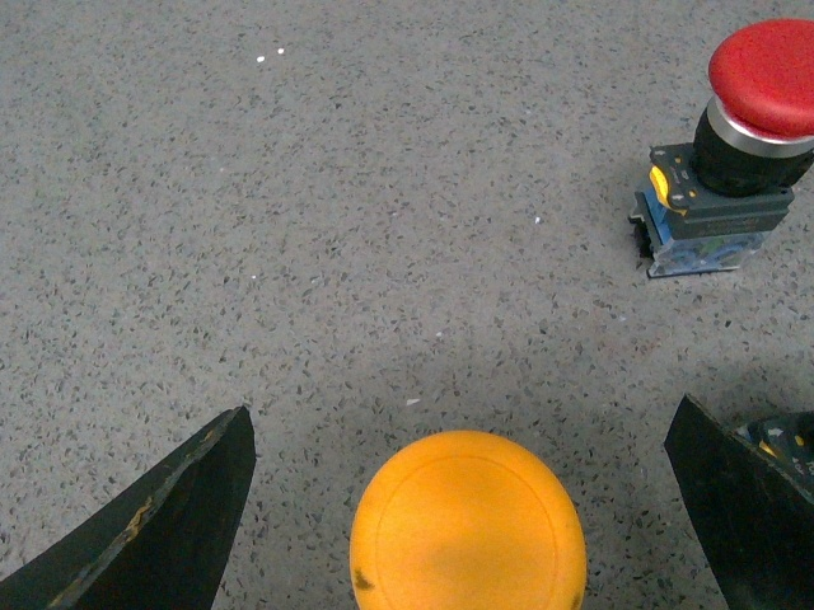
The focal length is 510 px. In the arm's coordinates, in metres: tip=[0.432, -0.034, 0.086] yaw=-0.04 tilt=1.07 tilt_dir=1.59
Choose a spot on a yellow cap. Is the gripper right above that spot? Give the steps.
Yellow cap: pixel (467, 526)
Going straight down, the gripper lands at: (451, 488)
Error right in the picture ≈ 0.002 m
Error up in the picture ≈ -0.022 m
Picture right, in the arm's axes = (cos(yaw), sin(yaw)) = (cos(-0.04), sin(-0.04)) = (0.999, -0.040)
Picture up, in the arm's axes = (-sin(yaw), cos(yaw)) = (0.040, 0.999)
Move = error right × picture right + error up × picture up = 0.002 × (0.999, -0.040) + (-0.022) × (0.040, 0.999) = (0.001, -0.022) m
Target = tip + move = (0.432, -0.034) + (0.001, -0.022) = (0.433, -0.056) m
Length of the move = √(0.001² + (-0.022)²) = 0.022 m
Lined up (within 0.02 m)? 0.022 ≥ 0.02, so no
